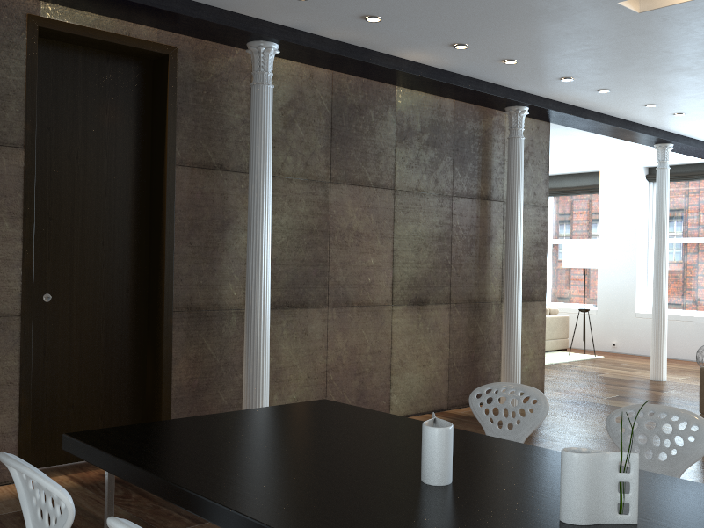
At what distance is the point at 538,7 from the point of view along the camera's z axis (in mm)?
4884

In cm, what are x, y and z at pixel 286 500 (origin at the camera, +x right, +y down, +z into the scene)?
(-17, 62, 205)

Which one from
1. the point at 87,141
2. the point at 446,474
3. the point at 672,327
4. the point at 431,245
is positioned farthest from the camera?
the point at 672,327

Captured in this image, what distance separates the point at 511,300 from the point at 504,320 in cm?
21

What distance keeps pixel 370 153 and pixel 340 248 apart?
86 cm

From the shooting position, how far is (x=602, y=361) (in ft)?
36.9

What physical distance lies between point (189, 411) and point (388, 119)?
2.95 metres

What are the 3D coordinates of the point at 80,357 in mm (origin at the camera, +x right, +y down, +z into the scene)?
(-1791, 616, 5214)

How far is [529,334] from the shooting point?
8.07m

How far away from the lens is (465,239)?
24.2ft

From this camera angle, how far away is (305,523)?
187cm

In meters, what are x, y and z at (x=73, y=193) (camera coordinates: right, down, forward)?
(-1.82, -0.46, 5.17)

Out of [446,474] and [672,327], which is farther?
[672,327]

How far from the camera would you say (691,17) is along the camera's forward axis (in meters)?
4.97

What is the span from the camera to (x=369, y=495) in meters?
2.10

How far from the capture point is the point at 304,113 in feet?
20.0

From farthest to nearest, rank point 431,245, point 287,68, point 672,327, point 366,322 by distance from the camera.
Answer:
point 672,327 → point 431,245 → point 366,322 → point 287,68

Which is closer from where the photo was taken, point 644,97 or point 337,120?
point 337,120

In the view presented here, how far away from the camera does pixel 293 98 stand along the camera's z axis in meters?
6.03

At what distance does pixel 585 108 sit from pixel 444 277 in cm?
242

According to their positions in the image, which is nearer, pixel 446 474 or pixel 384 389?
pixel 446 474

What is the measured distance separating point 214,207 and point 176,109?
2.38 ft

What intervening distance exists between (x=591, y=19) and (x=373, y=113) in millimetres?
2072
